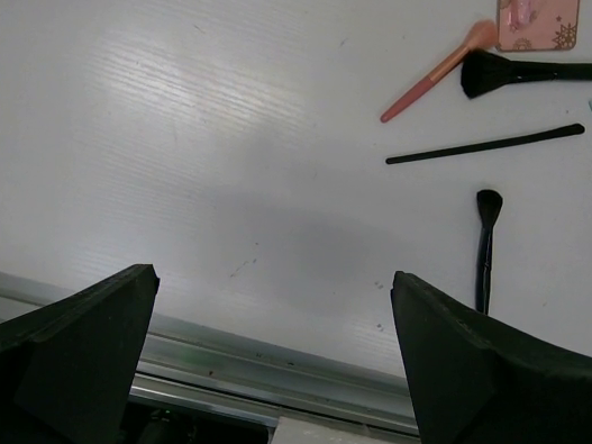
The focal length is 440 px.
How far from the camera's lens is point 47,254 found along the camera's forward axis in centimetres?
38.0

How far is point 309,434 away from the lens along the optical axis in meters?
0.427

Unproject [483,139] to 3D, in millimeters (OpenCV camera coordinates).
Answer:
(164, -72, 389)

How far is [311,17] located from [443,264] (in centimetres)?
24.4

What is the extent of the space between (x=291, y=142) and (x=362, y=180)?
0.070 m

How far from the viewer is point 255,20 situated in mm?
356

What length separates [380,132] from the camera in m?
0.381

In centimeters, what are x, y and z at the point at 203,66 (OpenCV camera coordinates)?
(-7.5, -12.6, 36.0)

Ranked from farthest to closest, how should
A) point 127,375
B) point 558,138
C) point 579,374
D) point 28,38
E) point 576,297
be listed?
point 576,297 → point 558,138 → point 28,38 → point 127,375 → point 579,374

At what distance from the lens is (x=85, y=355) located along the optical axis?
100 millimetres

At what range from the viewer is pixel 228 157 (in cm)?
37.5

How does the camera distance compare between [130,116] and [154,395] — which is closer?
[130,116]

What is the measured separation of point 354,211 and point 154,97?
195mm

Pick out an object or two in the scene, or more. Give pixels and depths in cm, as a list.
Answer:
- pink palette [539, 0]: 36.8 cm
- thin black pencil [485, 144]: 38.9 cm
- short black brush [485, 250]: 40.5 cm
- long black brush [558, 70]: 37.6 cm
- red-handled brush [437, 70]: 37.0 cm

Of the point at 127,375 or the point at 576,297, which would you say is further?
the point at 576,297

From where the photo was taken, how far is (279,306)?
404 mm

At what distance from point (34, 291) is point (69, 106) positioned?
16.9 centimetres

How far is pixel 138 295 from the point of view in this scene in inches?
5.33
